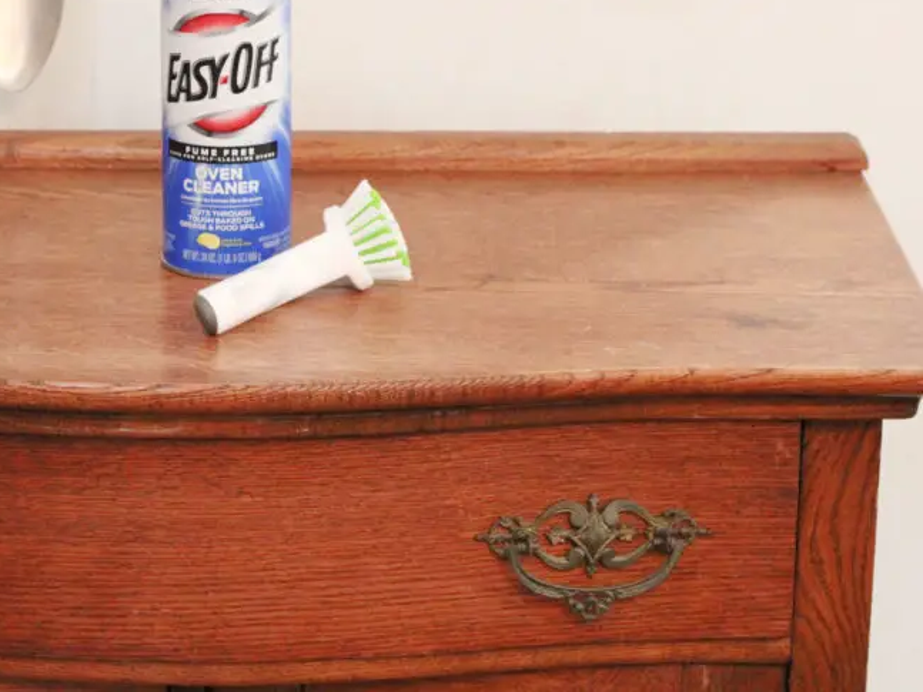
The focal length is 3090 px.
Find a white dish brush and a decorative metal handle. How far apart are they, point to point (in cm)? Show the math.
White dish brush: pixel (314, 264), depth ≈ 168.3 cm
Decorative metal handle: pixel (594, 548), depth ≈ 163.1 cm
Difference across the image ≈ 20.8 cm
Depth difference = 168.3 − 163.1 = 5.2 cm
Distance = √(difference across the image² + depth difference²) = √(20.8² + 5.2²) = 21.4 cm
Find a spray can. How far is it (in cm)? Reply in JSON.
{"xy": [224, 63], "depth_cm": 167.7}
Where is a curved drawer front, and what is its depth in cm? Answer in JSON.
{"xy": [190, 537], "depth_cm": 162.0}
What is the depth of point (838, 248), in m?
1.748
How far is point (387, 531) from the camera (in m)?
1.627
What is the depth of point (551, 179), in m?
1.887
